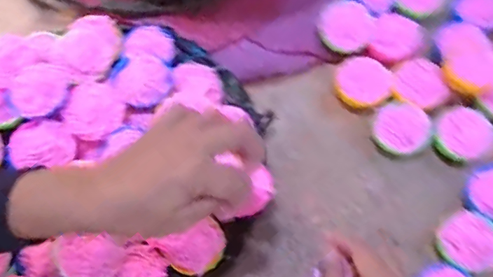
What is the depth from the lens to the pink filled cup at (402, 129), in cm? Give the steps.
Edges: (371, 129), (432, 129)
Real size across the view ~ 6.9 cm
Size in the image = 432 - 371 = 61 px
Focal length ~ 440 px
Distance from the camera = focal length * real size / size in the image = 440 * 6.9 / 61 = 49.8 cm
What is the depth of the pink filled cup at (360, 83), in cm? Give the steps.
Edges: (333, 82), (393, 82)
Real size across the view ~ 6.9 cm
Size in the image = 393 - 333 = 60 px
Distance from the camera = focal length * real size / size in the image = 440 * 6.9 / 60 = 50.6 cm
